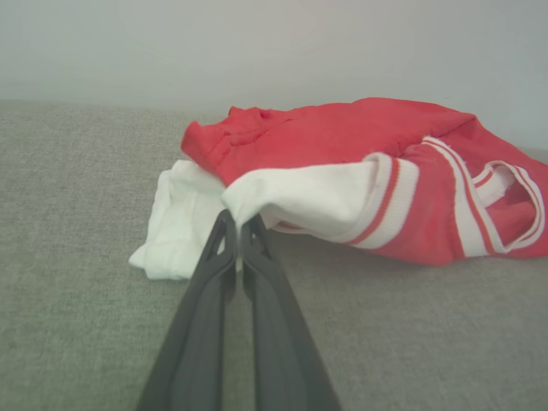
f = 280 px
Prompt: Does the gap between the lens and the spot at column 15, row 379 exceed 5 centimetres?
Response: yes

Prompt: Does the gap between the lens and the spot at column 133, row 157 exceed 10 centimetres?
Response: yes

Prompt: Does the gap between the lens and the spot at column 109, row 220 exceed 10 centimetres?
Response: yes

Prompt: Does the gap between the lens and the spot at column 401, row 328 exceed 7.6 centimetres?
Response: yes

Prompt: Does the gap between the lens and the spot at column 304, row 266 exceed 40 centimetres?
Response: no

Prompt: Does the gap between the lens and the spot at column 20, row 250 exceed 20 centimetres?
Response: no

